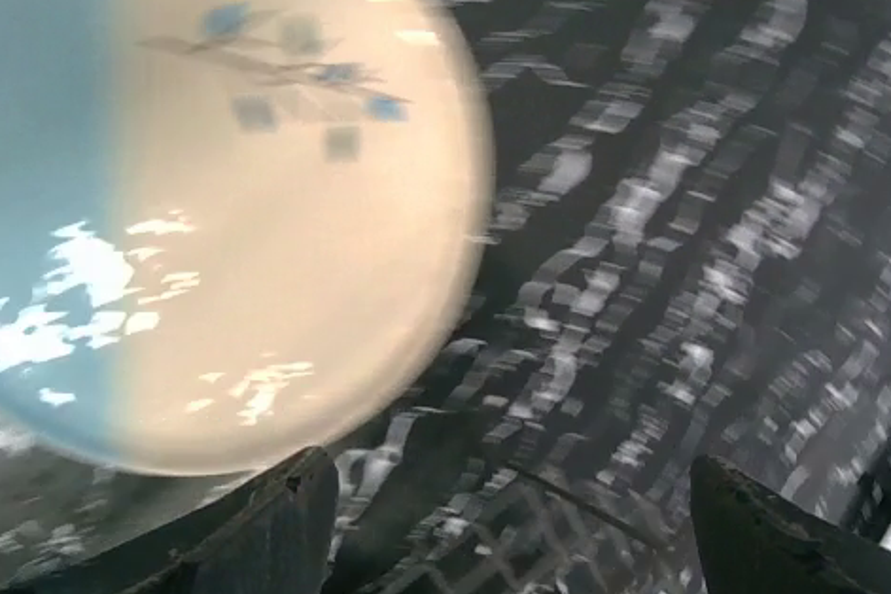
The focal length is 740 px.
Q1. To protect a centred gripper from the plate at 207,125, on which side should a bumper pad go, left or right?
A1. left

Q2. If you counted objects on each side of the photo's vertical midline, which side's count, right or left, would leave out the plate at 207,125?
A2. right

